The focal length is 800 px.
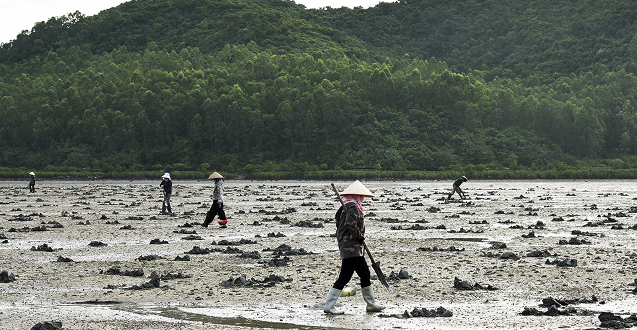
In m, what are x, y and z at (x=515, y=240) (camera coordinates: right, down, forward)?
(6.65, 2.55, 26.83)

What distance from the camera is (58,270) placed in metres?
20.0

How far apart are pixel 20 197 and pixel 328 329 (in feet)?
193

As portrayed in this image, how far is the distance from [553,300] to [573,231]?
53.6 feet

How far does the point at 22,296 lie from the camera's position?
16.3m

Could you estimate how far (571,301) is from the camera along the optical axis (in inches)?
577

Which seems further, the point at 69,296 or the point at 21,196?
the point at 21,196

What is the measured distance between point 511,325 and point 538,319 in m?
0.63

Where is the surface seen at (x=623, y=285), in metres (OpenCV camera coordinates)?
(6.39, 2.53, 16.62)

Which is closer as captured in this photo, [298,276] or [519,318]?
[519,318]

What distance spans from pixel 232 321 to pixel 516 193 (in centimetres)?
6127

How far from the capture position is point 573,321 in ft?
42.7

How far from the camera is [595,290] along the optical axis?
16168 mm

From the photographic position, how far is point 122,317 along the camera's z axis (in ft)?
45.5

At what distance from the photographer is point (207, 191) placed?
77.5 metres

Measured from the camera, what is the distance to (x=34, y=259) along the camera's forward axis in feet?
73.4

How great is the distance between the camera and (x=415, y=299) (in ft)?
50.7

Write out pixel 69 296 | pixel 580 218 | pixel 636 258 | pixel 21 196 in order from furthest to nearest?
pixel 21 196, pixel 580 218, pixel 636 258, pixel 69 296

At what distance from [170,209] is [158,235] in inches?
428

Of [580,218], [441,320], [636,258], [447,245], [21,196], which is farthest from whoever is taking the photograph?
[21,196]

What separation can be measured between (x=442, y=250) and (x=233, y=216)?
60.3ft

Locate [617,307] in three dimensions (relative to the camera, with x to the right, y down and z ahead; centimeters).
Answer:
(536, 255, 1420)

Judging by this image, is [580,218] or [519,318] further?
[580,218]
